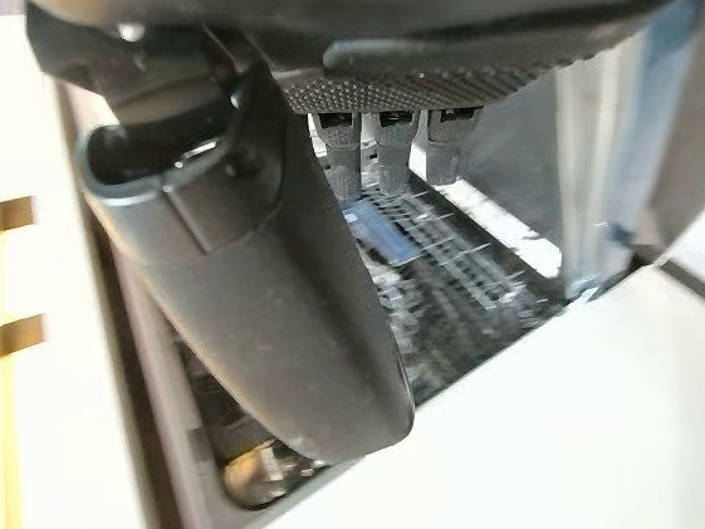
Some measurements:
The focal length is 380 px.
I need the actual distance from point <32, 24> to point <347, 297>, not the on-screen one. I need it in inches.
2.3

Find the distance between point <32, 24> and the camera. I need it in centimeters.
4.7

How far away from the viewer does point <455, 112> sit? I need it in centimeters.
11.6

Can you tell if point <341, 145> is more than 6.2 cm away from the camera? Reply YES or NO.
YES.

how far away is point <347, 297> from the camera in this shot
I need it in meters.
0.073

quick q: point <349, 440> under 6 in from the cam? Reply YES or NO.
YES.

